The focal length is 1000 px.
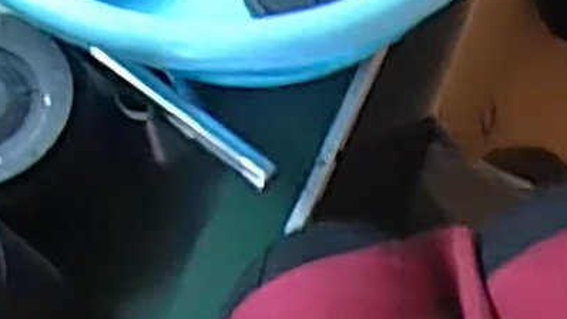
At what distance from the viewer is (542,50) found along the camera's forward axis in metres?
1.05

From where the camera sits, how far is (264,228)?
64.8 centimetres

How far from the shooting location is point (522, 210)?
606 millimetres

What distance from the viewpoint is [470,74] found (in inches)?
41.08

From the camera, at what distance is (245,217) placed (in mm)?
645

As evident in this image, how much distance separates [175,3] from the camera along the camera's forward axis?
2.280 feet
